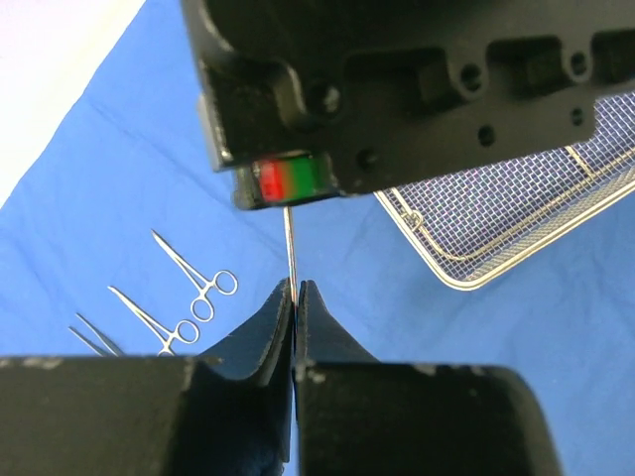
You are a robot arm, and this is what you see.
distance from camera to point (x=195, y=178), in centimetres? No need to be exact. 44
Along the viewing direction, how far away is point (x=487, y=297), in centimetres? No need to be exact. 37
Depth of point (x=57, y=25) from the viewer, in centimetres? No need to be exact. 42
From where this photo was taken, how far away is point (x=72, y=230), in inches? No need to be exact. 19
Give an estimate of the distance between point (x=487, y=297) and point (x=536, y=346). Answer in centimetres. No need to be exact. 6
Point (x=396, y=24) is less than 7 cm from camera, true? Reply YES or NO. YES
